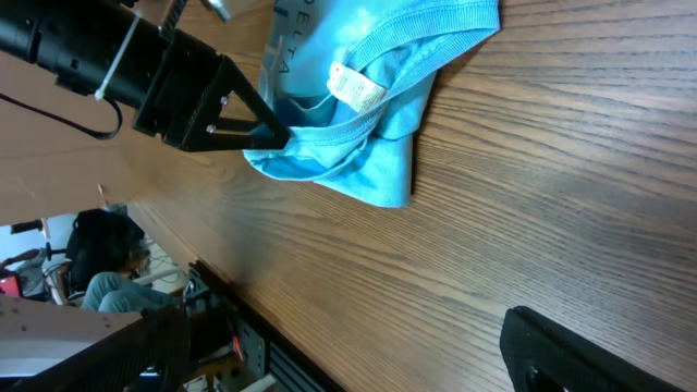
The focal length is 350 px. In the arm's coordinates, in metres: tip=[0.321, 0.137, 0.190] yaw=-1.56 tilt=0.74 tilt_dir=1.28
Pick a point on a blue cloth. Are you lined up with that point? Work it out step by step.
Blue cloth: at (395, 38)
Where the gripper would land if lowered vertically: (539, 197)
Error right in the image ~ -0.093 m
Error up in the image ~ 0.107 m
Image right, in the arm's axes = (cos(yaw), sin(yaw)) = (cos(-1.56), sin(-1.56)) = (0.011, -1.000)
Image up, in the arm's axes = (-sin(yaw), cos(yaw)) = (1.000, 0.011)
Move = error right * image right + error up * image up = -0.093 * (0.011, -1.000) + 0.107 * (1.000, 0.011) = (0.106, 0.094) m
New position = tip + move = (0.321, 0.137) + (0.106, 0.094) = (0.427, 0.231) m
Distance to move = sqrt(0.106**2 + 0.094**2) = 0.142 m
Lined up (within 0.02 m)? 0.142 >= 0.02, so no
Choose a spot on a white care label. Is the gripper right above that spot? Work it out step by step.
White care label: at (354, 88)
Where the gripper would land if lowered vertically: (539, 197)
Error right in the image ~ -0.122 m
Error up in the image ~ 0.073 m
Image right, in the arm's axes = (cos(yaw), sin(yaw)) = (cos(-1.56), sin(-1.56)) = (0.011, -1.000)
Image up, in the arm's axes = (-sin(yaw), cos(yaw)) = (1.000, 0.011)
Move = error right * image right + error up * image up = -0.122 * (0.011, -1.000) + 0.073 * (1.000, 0.011) = (0.072, 0.123) m
New position = tip + move = (0.321, 0.137) + (0.072, 0.123) = (0.393, 0.260) m
Distance to move = sqrt(0.072**2 + 0.123**2) = 0.143 m
Lined up (within 0.02 m)? 0.143 >= 0.02, so no
